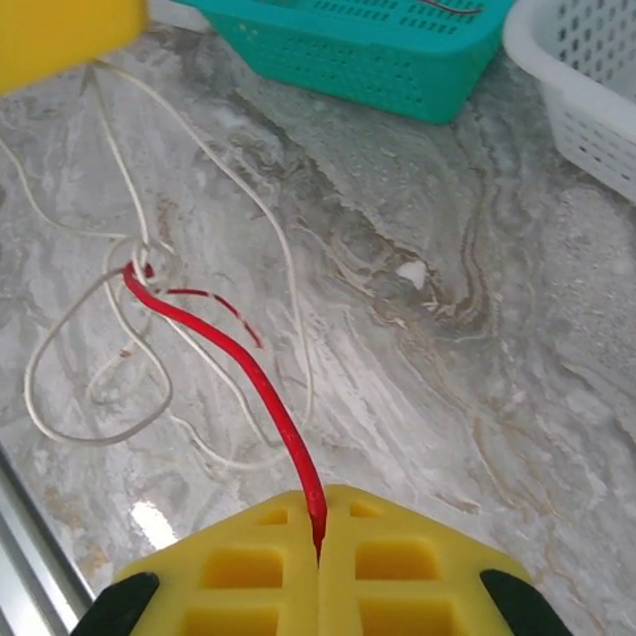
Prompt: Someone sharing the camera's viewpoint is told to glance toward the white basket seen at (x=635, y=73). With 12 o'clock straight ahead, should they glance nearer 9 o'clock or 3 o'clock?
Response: 3 o'clock

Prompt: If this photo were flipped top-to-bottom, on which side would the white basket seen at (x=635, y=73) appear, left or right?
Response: right

